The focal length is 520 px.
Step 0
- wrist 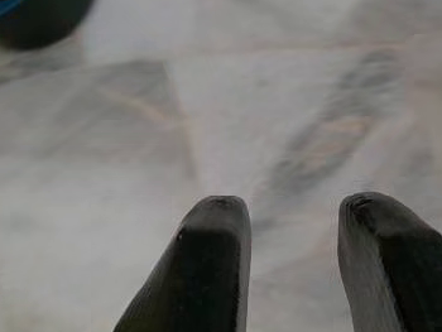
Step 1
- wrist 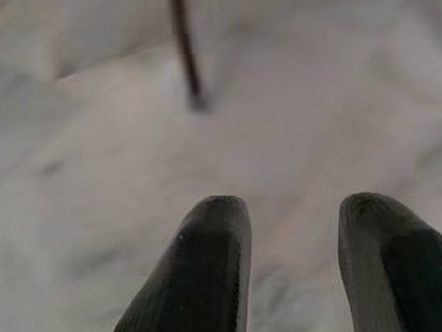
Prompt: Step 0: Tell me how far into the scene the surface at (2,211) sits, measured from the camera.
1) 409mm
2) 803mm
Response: 2

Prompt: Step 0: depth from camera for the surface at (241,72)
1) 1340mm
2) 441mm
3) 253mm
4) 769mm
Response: 4

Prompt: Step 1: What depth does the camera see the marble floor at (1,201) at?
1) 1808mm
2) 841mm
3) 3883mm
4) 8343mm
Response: 2

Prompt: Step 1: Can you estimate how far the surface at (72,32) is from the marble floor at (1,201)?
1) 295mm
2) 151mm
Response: 1

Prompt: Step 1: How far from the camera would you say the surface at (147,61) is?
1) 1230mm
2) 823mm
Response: 2

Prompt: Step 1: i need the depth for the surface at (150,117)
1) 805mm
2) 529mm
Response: 1

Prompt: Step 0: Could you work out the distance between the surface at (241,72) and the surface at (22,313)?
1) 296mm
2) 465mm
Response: 2

